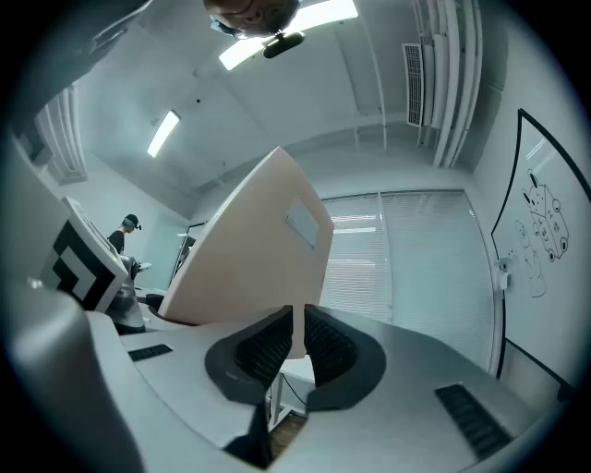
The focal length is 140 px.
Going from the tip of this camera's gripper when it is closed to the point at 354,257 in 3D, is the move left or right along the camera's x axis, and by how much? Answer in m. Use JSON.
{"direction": "right", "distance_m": 0.554}

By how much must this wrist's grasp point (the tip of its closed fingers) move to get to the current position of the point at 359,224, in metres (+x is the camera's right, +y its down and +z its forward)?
(0.666, -0.171, 1.273)

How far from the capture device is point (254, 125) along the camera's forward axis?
179.1 cm

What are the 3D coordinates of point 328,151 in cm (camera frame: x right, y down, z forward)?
(52.9, -141.9, 208.3)

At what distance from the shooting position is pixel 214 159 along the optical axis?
7.940ft

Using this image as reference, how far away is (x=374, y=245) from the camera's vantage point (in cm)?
122.6

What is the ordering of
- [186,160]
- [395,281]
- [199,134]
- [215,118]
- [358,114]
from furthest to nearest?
[186,160] > [199,134] > [215,118] > [358,114] > [395,281]

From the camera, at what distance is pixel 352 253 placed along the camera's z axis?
1.283 meters

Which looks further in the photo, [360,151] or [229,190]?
[229,190]

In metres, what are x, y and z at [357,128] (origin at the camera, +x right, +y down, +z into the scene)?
(0.900, -1.578, 1.655)

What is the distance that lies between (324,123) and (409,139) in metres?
1.330

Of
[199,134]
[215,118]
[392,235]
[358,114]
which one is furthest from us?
[199,134]

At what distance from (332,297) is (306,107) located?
2.335 metres

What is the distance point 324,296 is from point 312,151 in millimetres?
2285

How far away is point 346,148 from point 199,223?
3358 mm

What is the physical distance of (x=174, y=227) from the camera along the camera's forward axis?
9.121 ft

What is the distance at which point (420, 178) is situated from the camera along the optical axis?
1.241 meters

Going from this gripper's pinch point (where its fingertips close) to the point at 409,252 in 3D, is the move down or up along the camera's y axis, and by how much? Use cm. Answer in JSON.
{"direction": "down", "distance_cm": 9.5}

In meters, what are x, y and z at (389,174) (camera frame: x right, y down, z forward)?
(1.137, -0.763, 1.446)

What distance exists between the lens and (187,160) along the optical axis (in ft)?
7.793

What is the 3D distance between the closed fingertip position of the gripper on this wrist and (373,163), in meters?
2.108

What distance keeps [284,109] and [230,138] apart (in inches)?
42.56

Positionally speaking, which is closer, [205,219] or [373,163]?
[373,163]

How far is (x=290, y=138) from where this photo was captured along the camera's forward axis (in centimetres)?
196.4

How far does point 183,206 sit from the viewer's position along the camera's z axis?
303.9cm

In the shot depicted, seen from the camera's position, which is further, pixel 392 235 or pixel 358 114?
pixel 358 114

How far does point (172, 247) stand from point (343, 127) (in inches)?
165.58
